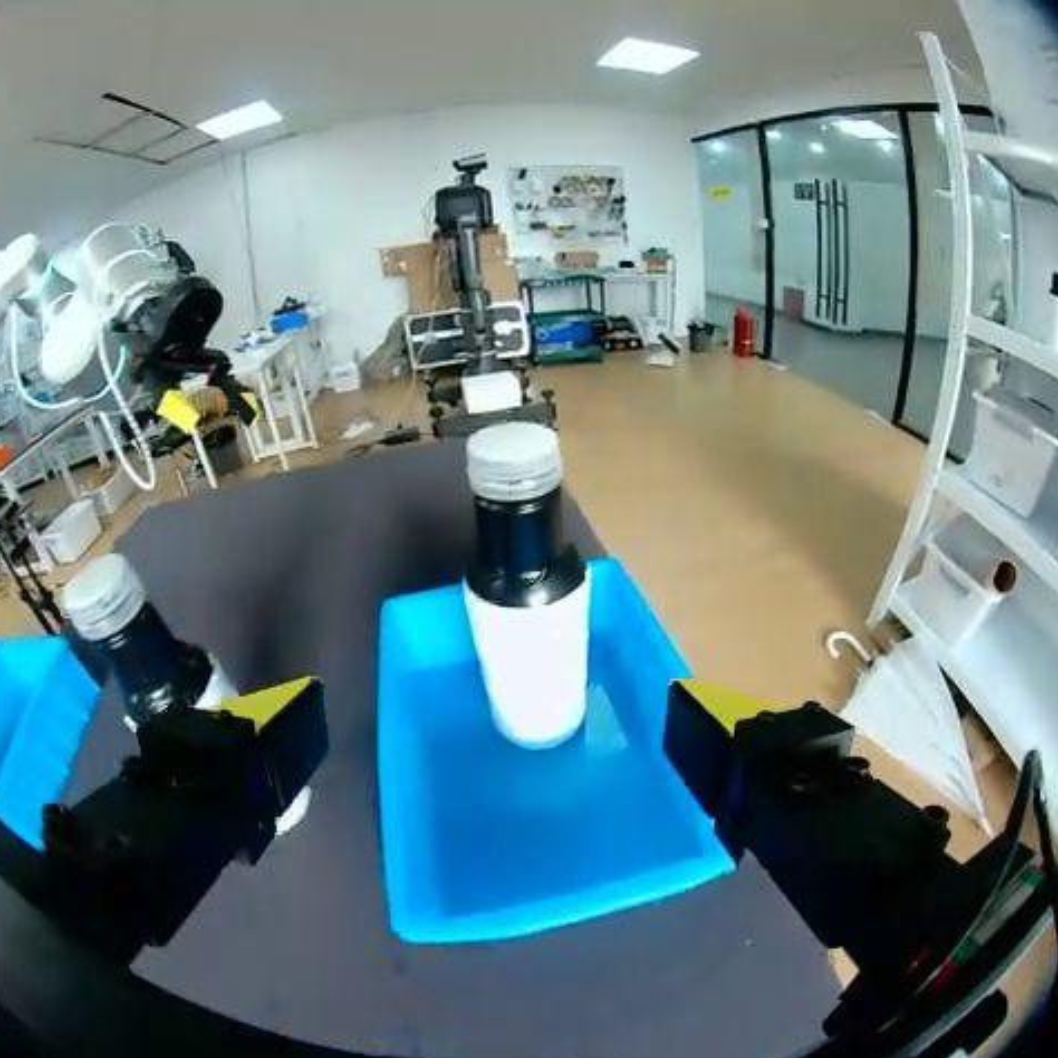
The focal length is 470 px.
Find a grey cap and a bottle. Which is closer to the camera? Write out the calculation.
Grey cap: pixel (514, 458), depth: about 18.5 cm
Bottle: pixel (525, 585), depth: about 21.1 cm
Depths: 18.5 < 21.1
Closer to the camera: grey cap
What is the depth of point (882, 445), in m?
2.239
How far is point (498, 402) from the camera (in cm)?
249.2
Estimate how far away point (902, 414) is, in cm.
240.9
